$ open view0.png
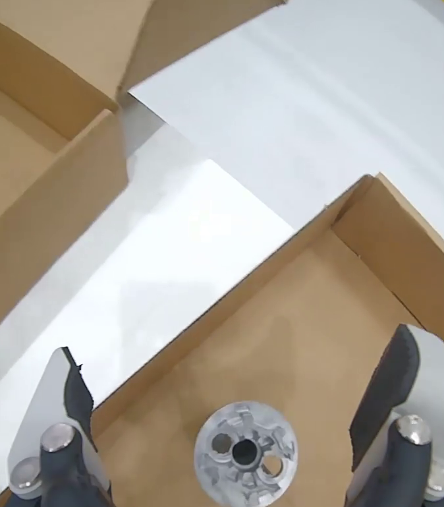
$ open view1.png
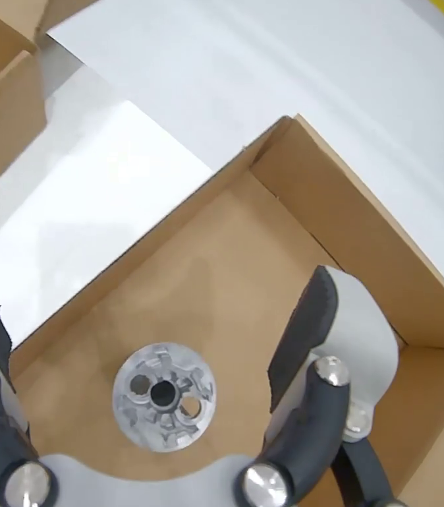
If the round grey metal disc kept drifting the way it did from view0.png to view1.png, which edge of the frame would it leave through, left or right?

left

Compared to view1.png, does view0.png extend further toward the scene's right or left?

left

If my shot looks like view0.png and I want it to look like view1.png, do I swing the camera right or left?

right

